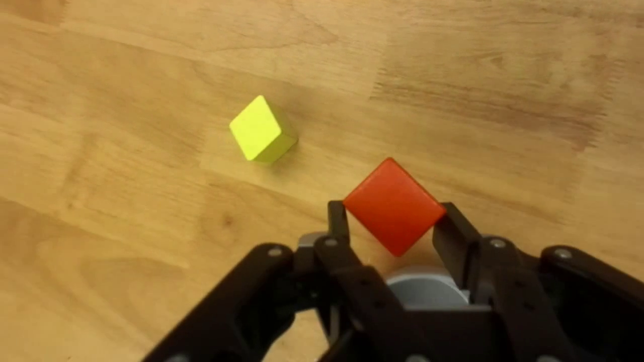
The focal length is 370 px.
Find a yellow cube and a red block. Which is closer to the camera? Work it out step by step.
Yellow cube: pixel (264, 134), depth ≈ 22.6 cm
Red block: pixel (390, 202), depth ≈ 15.4 cm
Comparison: 15.4 < 22.6
Closer: red block
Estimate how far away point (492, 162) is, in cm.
22.7
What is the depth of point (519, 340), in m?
0.075
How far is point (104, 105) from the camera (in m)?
0.296
